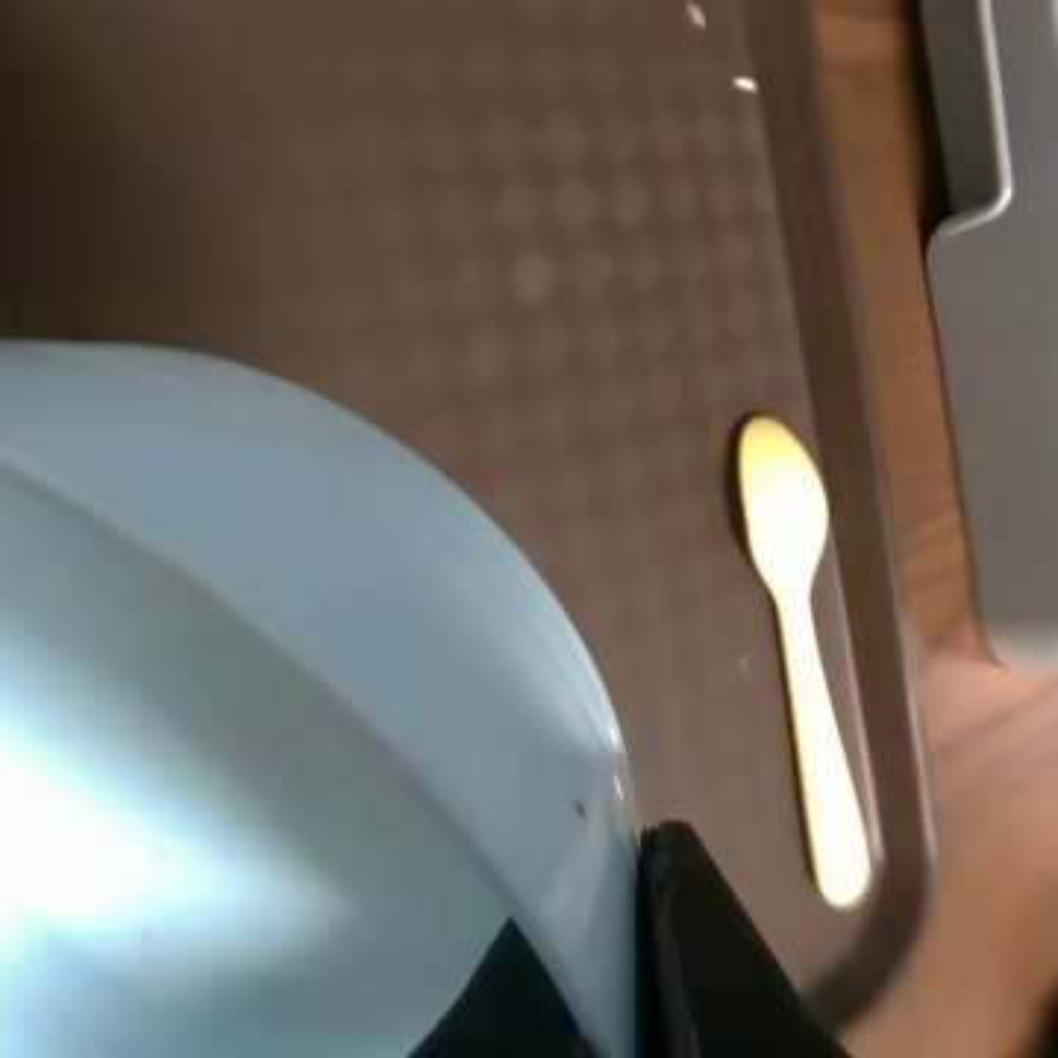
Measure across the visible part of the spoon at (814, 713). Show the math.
Physical span ≈ 16.2 cm
Endpoints: (772, 419), (842, 907)
Span in the image = √((842 - 772)² + (907 - 419)²) = 493 px
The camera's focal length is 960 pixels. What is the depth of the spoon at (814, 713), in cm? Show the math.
Distance = focal length × physical span / span in the image = 960 × 16.2 / 493 = 31.5 cm
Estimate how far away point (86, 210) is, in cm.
19.2
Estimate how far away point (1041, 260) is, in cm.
30.7
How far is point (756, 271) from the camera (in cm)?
29.6
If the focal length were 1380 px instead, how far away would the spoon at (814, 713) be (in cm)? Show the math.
Distance = focal length × physical span / span in the image = 1380 × 16.2 / 493 = 45.3 cm
